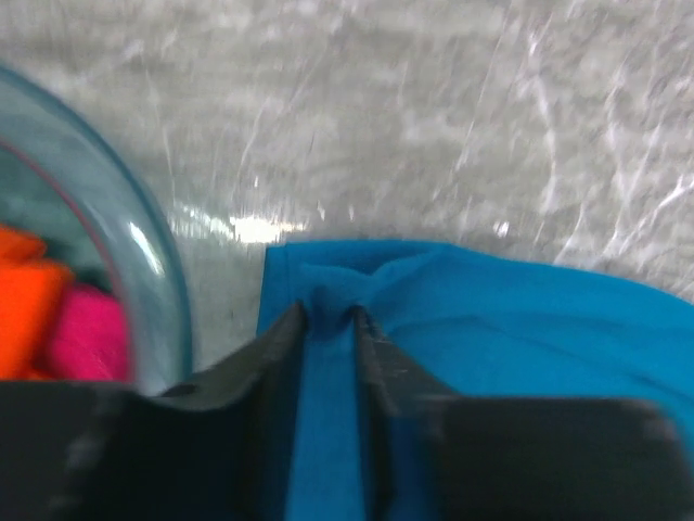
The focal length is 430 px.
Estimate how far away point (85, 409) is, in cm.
3.9
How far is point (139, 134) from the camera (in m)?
0.177
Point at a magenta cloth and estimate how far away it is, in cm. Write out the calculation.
Pixel: (88, 346)
Endpoints: (55, 331), (125, 334)
Size in the image = √((125 - 55)² + (334 - 331)²) = 70 px
True size ≈ 2.5 cm
Depth = focal length × true size / size in the image = 430 × 2.5 / 70 = 15.4 cm
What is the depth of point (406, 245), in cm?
18.5
